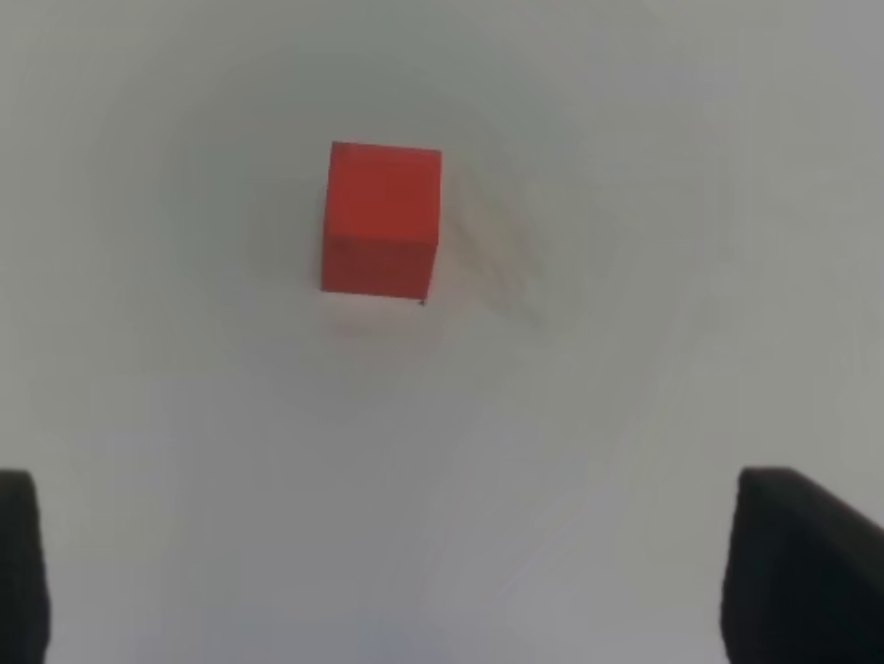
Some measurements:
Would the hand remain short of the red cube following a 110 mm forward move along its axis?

yes

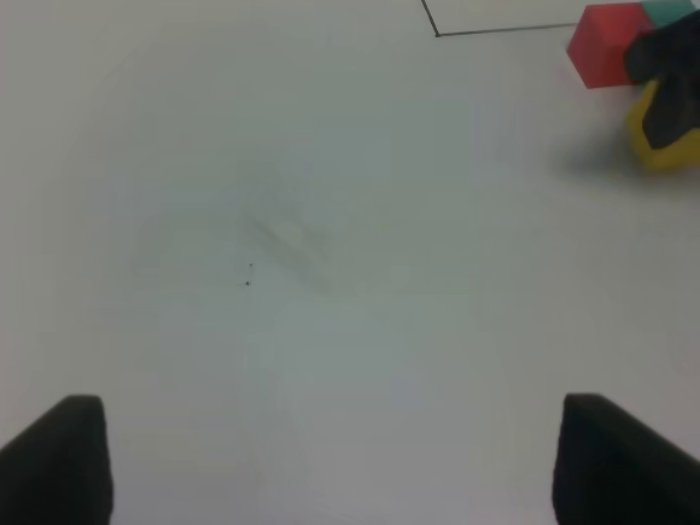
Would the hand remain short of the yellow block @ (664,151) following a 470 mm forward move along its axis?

no

